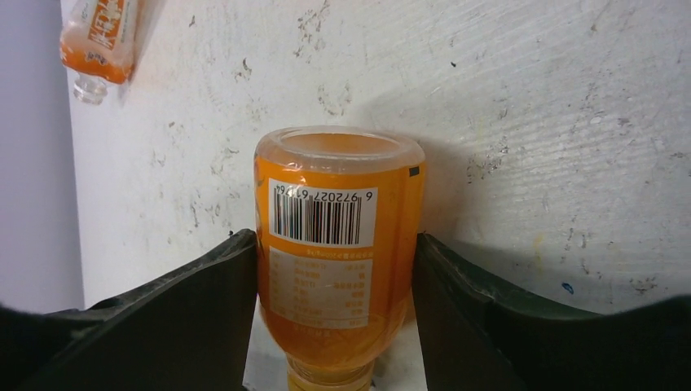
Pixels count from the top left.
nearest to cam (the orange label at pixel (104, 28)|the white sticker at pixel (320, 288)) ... the white sticker
